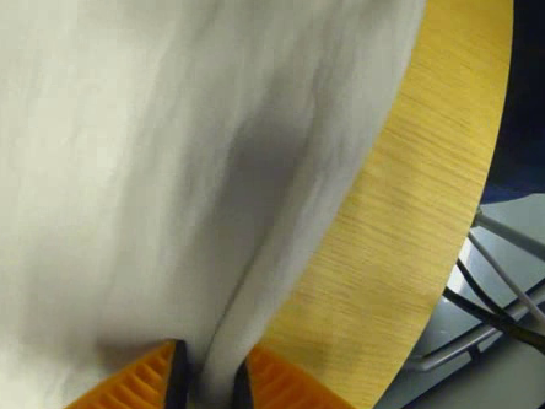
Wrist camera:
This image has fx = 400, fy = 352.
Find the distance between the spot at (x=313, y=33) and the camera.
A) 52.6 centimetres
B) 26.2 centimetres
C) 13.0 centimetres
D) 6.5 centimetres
C) 13.0 centimetres

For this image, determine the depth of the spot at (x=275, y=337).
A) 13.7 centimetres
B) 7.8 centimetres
A) 13.7 centimetres

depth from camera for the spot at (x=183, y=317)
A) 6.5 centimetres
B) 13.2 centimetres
B) 13.2 centimetres

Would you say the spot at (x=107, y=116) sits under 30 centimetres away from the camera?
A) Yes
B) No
A) Yes

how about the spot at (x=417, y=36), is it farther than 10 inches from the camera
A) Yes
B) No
B) No

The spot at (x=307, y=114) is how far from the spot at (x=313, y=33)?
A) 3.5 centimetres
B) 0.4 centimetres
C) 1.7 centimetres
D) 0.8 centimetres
A) 3.5 centimetres

